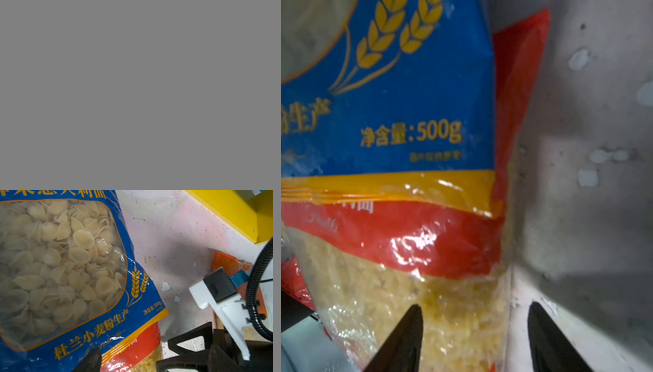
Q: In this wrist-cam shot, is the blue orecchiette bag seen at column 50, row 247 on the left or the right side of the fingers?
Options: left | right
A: left
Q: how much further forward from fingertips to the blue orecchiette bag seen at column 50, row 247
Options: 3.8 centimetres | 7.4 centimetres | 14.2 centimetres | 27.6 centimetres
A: 7.4 centimetres
